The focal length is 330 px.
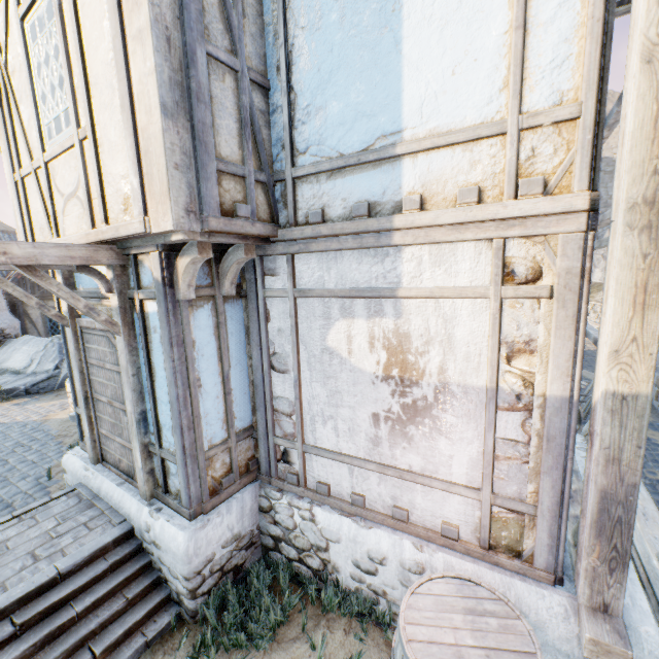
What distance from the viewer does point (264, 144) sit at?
10.9ft

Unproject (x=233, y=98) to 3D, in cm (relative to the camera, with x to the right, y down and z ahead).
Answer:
(-87, -210, 299)

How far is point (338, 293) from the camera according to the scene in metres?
3.29

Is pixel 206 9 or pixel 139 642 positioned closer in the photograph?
pixel 206 9

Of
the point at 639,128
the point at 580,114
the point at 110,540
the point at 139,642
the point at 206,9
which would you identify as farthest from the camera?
the point at 110,540

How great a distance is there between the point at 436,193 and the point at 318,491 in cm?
335

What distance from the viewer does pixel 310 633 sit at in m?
3.36

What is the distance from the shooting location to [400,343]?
3.09 meters

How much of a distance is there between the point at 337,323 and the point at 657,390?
1266 cm

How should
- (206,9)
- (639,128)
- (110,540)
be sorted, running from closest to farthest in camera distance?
(639,128) < (206,9) < (110,540)

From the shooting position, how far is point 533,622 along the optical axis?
8.86ft

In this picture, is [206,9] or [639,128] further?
[206,9]

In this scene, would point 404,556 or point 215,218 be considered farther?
point 404,556

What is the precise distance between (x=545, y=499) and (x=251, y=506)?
313cm

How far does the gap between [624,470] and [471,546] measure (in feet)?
4.86

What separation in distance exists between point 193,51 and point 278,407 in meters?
3.45

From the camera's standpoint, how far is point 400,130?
278 cm

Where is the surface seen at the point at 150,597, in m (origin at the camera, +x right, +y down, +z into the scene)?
(-1.92, 2.88, 3.54)

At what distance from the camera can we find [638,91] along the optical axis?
192 cm

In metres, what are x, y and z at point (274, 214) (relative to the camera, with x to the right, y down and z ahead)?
(-0.58, -1.21, 3.47)

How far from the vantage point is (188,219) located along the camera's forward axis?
2750 millimetres

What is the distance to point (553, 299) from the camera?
2426 millimetres

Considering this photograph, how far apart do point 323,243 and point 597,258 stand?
37.5 meters
